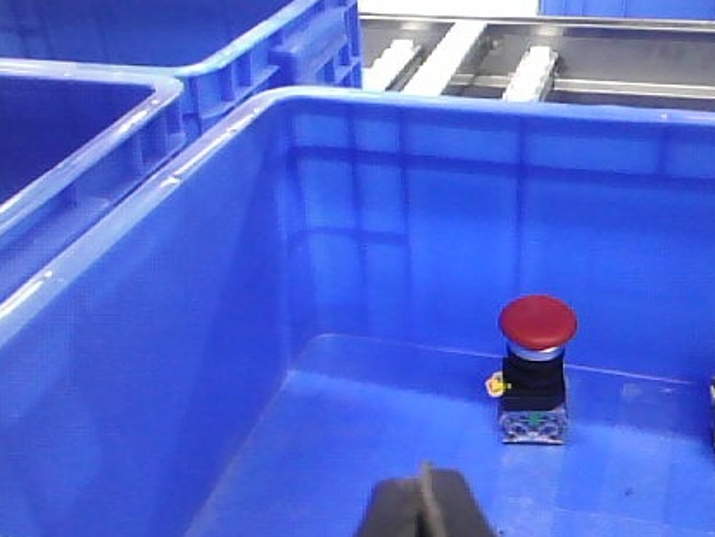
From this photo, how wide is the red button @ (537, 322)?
0.036 m or so.
